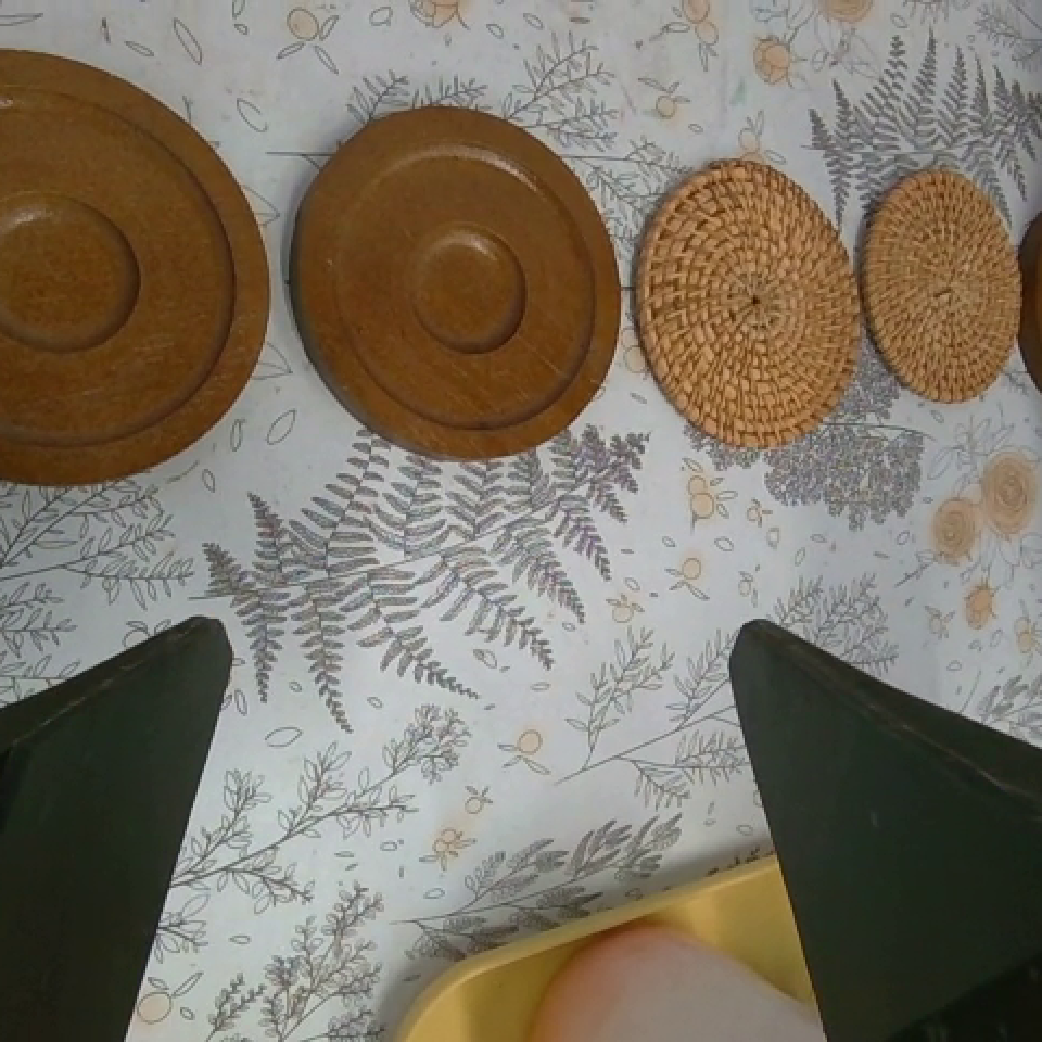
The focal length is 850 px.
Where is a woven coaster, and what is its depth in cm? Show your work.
Pixel: (745, 281)
Edge pixels: (747, 161), (747, 446)
Span in the image = 446 − 161 = 285 px
Physical span ≈ 10.6 cm
Distance = focal length × physical span / span in the image = 850 × 10.6 / 285 = 31.6 cm
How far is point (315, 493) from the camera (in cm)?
25.3
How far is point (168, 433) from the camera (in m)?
0.225
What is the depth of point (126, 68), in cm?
22.9
